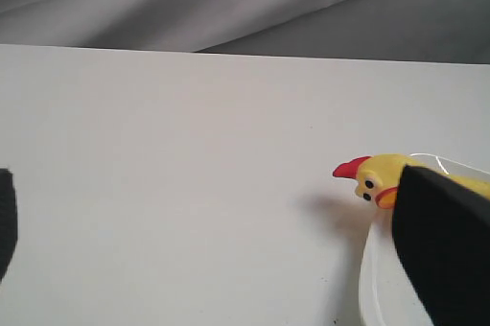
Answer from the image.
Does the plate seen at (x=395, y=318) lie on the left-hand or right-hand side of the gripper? Right.
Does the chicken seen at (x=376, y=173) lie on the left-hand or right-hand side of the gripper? Right.
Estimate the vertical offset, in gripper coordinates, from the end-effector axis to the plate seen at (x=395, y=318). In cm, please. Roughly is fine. Down: 16cm.
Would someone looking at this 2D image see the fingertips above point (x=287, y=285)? Yes.
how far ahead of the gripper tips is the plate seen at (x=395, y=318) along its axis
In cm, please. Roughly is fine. Approx. 13cm.
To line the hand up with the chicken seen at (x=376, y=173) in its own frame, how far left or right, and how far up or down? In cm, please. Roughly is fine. Right: 13cm, down: 11cm.
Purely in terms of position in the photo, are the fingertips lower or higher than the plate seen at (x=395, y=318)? Higher.
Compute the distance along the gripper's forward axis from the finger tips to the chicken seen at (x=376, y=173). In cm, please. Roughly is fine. Approx. 21cm.
